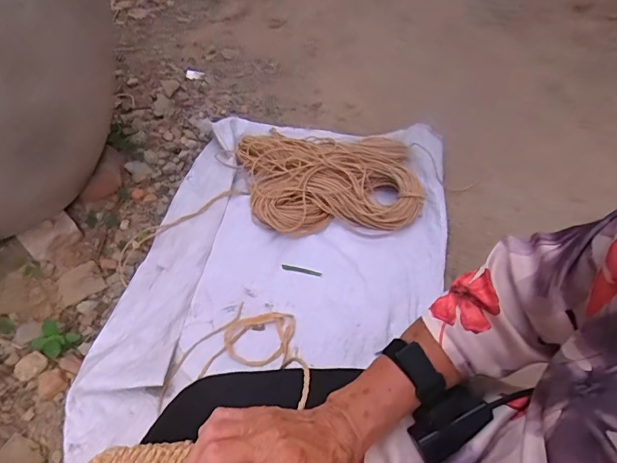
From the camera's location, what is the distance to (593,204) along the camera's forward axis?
122.0cm

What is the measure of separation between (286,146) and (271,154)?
0.170 feet

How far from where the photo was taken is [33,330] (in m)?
0.999

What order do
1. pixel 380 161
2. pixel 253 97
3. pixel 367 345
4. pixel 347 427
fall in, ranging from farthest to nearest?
1. pixel 253 97
2. pixel 380 161
3. pixel 367 345
4. pixel 347 427

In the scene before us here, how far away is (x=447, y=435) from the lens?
384 millimetres

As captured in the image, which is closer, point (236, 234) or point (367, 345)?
point (367, 345)

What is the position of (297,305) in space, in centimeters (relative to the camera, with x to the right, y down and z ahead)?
(-2.5, 17.1, 103.3)

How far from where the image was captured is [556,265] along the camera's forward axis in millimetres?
348

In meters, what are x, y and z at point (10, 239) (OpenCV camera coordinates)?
(-0.744, 0.021, 1.123)

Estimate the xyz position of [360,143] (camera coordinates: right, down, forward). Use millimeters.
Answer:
(153, -260, 1324)

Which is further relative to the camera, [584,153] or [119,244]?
[584,153]

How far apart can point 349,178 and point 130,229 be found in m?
0.604

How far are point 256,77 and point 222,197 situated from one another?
714 millimetres

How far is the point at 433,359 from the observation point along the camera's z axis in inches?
15.17

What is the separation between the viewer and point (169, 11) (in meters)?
2.056

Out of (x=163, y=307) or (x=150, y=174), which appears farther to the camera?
(x=150, y=174)

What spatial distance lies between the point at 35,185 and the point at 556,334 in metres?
1.044

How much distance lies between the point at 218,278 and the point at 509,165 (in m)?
0.869

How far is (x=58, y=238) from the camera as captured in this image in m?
1.116

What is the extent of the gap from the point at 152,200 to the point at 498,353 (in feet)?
3.508

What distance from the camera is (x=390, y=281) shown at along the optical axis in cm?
106.1

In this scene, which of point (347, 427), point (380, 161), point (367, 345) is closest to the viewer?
point (347, 427)

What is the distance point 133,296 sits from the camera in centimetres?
100.9
